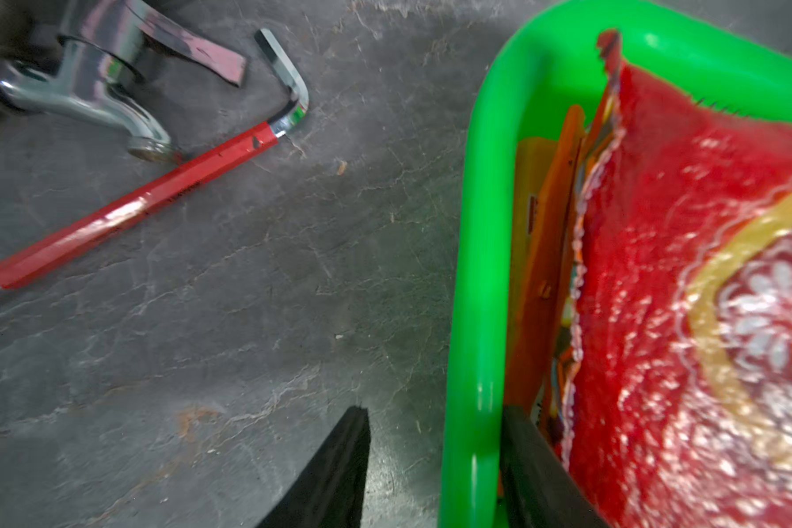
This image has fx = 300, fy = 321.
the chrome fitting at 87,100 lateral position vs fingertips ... 15cm left
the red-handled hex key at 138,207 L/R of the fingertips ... left
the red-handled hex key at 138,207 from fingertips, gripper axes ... 14cm left, then 4cm up, then 7cm forward
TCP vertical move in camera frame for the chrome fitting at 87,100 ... up
